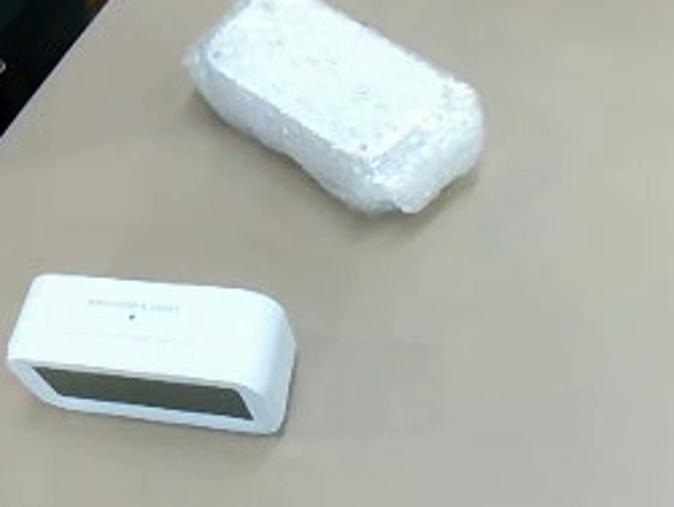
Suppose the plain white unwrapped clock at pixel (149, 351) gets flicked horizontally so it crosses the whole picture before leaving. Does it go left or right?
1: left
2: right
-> 2
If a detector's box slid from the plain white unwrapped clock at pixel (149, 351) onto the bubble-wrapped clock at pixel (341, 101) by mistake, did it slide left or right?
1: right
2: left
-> 1
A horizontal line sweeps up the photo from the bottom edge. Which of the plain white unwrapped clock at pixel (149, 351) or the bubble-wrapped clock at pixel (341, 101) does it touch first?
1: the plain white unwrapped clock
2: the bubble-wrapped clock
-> 1
